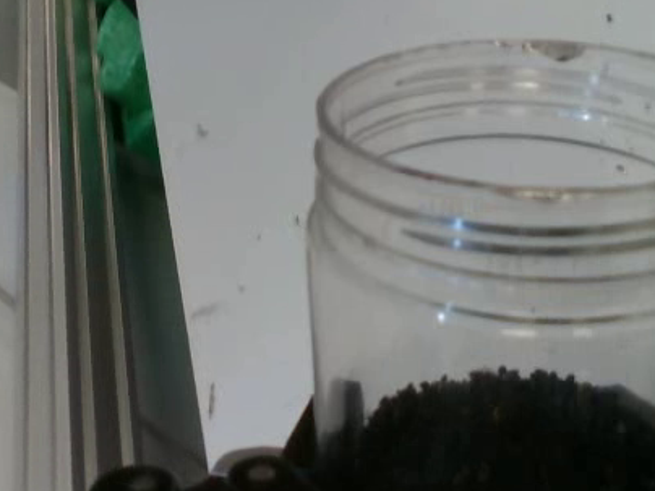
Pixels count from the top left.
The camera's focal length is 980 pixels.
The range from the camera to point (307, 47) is 549 millimetres.
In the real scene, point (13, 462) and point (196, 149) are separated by 250 millimetres, point to point.
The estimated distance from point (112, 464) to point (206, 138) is 210 millimetres.
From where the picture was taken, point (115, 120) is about 876 millimetres away.
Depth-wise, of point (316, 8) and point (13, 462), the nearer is point (316, 8).
